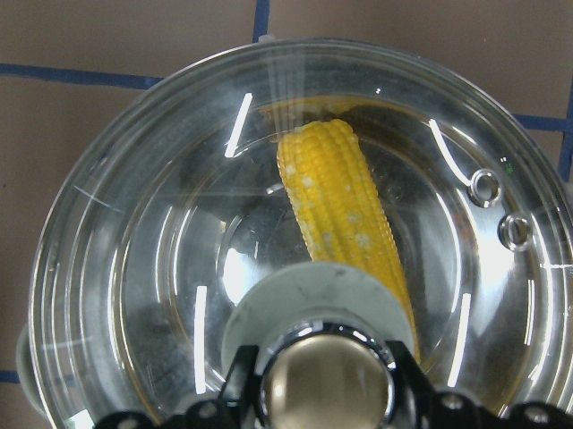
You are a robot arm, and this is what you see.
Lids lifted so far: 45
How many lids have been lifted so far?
45 lids
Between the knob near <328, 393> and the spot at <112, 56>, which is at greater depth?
spot at <112, 56>
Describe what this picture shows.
A yellow corn cob lies in a shiny metal pot under a clear lid, seen from above, with a round knob on the lid and a brownish surface with blue lines around it.
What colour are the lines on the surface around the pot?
Blue
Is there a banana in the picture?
No, there isn't.
